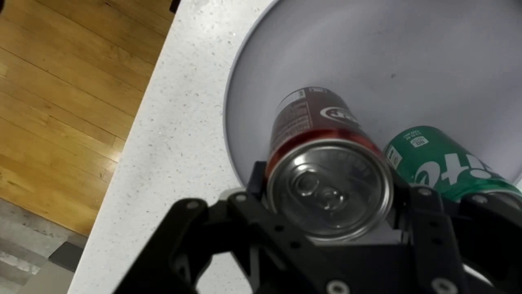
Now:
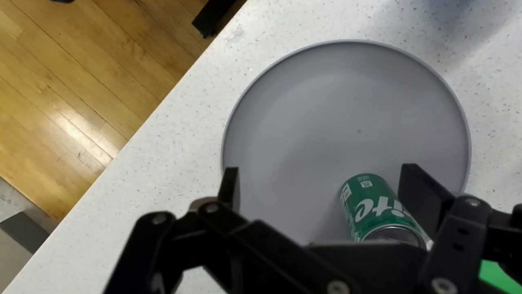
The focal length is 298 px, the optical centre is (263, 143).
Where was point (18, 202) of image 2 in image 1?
[60, 233]
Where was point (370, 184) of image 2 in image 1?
[425, 141]
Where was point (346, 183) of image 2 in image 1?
[390, 145]
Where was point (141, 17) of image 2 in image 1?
[117, 19]
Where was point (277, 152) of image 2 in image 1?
hidden
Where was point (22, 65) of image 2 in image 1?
[19, 102]
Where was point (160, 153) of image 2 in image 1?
[158, 164]
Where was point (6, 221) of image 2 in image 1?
[54, 253]
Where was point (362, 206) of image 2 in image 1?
[423, 173]
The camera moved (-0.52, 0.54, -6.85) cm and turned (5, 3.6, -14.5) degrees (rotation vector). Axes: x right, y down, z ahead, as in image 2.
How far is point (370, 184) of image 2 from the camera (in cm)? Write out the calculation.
Same point in image 1: (425, 141)
Lens distortion: small
With the camera's turn undone = (425, 141) rotated by (-5, -3.6, 14.5) degrees = (395, 204)
Shift in x = 395 - 370 = 25 px
Pixels from centre = 395 - 263 = 132 px
Depth = (focal length * move right - pixels from centre * move ahead) / shift = (298 * (-0.52) - 132 * (-6.85)) / 25 = (-154.96 - (-904.2)) / 25 = 749.24 / 25 = 30.0 cm
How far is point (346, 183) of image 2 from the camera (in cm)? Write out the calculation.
Same point in image 1: (390, 145)
Lens distortion: small
With the camera's turn undone = (390, 145) rotated by (-5, -3.6, 14.5) degrees = (362, 199)
Shift in x = 362 - 346 = 16 px
Pixels from centre = 362 - 263 = 99 px
Depth = (focal length * move right - pixels from centre * move ahead) / shift = (298 * (-0.52) - 99 * (-6.85)) / 16 = (-154.96 - (-678.15)) / 16 = 523.19 / 16 = 32.7 cm
